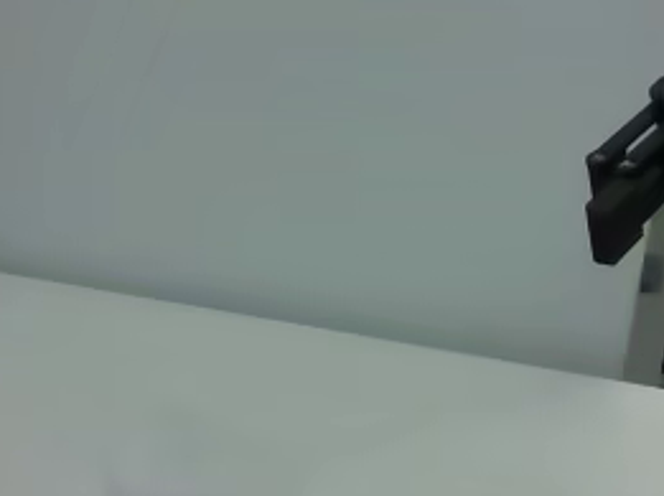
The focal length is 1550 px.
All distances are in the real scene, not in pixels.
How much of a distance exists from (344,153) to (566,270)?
0.448 ft

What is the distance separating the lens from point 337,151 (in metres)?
0.869

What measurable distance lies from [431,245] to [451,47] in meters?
0.112

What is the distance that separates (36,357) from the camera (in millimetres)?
803

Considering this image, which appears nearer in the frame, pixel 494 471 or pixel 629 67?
pixel 494 471

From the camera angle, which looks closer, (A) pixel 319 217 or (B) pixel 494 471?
(B) pixel 494 471

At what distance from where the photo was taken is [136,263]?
3.000ft

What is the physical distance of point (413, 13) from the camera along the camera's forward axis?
2.752 ft

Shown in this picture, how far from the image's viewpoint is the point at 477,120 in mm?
849

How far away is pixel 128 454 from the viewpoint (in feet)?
2.316

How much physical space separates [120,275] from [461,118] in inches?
8.85

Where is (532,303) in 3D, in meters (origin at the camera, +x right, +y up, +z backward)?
(0.110, -0.031, -0.872)

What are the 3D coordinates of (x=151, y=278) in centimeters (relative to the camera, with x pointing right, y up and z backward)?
(-10.7, -1.8, -91.6)

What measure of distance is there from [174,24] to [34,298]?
178 millimetres

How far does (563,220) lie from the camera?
0.855 metres

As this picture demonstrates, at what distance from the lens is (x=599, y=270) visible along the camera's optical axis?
859 mm

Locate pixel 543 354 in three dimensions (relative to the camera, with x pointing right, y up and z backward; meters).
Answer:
(0.117, -0.060, -0.879)

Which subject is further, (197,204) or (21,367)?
(197,204)

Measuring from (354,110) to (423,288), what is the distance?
109 mm

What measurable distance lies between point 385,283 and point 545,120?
128 millimetres

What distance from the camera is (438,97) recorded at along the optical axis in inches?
33.44
